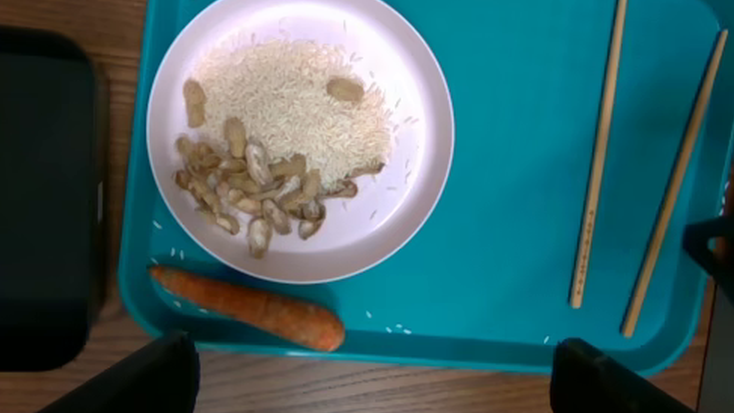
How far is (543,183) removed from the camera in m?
0.348

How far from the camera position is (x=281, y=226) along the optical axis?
31.5cm

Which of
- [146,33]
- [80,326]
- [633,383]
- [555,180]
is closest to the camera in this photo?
[633,383]

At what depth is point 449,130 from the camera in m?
0.312

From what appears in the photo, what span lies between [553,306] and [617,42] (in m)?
0.197

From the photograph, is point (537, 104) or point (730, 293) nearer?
point (730, 293)

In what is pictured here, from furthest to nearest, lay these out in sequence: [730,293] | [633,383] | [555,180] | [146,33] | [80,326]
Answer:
[555,180] > [80,326] > [146,33] > [730,293] > [633,383]

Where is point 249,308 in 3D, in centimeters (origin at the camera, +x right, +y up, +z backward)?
(-7.2, -6.3, -30.7)

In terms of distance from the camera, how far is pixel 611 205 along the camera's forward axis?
36.0 centimetres

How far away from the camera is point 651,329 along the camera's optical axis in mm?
380

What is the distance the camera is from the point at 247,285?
327 millimetres

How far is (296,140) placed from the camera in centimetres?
30.0

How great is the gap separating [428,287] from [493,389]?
3.90 inches

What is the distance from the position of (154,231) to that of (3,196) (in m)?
0.088

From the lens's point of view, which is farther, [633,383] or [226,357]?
[226,357]

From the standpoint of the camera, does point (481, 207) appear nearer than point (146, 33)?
No

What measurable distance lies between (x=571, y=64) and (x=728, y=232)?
0.152 meters

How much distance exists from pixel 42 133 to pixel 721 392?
20.38 inches

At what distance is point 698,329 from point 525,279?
16.5 cm

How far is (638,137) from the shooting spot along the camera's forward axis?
35.5cm

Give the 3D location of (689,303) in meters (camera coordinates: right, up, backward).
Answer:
(0.246, -0.074, -0.369)

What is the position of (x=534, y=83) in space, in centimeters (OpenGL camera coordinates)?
(11.7, 8.6, -33.7)

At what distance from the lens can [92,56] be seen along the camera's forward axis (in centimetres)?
29.5
